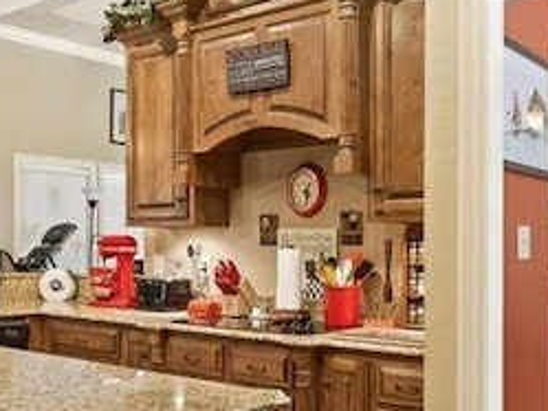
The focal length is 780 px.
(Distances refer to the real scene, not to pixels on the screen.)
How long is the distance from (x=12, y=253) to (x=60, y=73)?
1.90 m

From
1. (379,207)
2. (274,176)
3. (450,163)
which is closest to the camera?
(450,163)

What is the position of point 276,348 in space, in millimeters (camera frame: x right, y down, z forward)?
(3, 580, 3148)

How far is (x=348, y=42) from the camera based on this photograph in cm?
335

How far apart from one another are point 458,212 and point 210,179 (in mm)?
1758

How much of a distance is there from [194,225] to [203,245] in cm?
34

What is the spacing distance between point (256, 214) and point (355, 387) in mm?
1414

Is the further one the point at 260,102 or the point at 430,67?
the point at 260,102

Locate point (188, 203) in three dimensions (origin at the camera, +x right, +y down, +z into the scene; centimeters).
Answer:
(-46, -1, 406)

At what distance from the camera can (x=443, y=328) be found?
102 inches

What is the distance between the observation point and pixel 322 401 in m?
3.08

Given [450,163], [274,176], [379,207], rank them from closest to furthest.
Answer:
[450,163]
[379,207]
[274,176]

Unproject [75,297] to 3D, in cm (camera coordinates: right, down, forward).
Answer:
(-127, 59, 487)

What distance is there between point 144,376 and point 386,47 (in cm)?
184

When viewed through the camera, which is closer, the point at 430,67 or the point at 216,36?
the point at 430,67

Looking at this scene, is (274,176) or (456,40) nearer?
(456,40)

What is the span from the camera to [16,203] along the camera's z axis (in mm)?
7245

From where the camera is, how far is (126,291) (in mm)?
4438

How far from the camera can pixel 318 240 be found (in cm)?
393

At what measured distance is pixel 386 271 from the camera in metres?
3.68

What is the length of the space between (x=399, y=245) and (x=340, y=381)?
2.79 ft

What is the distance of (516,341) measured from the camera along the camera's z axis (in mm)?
2857

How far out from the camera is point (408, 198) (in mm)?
3263
